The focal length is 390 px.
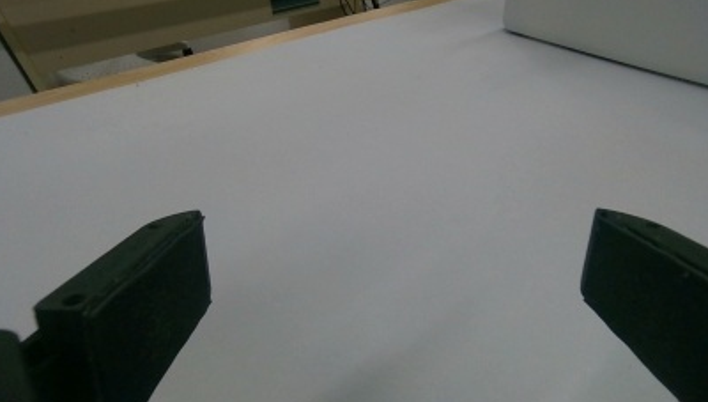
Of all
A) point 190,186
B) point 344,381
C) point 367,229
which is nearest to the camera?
point 344,381

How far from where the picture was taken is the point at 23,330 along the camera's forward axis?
165 millimetres

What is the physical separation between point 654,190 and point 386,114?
0.584 ft

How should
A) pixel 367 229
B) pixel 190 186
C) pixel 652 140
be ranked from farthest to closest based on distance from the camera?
pixel 652 140 > pixel 190 186 > pixel 367 229

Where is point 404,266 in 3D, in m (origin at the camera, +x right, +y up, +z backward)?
(0.024, -0.032, -0.185)

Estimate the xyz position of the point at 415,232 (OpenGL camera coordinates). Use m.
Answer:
(0.032, -0.017, -0.202)

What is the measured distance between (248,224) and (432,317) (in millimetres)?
109

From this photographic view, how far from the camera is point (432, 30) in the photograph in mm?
443

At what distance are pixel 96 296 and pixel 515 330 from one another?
15.1 cm

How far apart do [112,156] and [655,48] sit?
17.37 inches

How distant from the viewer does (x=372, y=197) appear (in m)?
0.225

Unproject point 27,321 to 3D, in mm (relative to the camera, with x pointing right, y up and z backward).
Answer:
(-144, -53, -168)

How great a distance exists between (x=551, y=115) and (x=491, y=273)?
0.168 metres

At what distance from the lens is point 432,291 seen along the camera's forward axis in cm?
17.4

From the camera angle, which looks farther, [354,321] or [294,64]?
[294,64]

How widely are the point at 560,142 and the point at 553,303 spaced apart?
0.139 m

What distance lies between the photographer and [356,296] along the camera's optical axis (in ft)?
0.568

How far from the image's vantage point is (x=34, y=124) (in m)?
0.303

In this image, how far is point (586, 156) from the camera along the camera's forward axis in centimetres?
24.8

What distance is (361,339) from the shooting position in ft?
0.516

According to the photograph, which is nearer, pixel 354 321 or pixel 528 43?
pixel 354 321

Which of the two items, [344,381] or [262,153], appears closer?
[344,381]

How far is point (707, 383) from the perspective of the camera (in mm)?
65
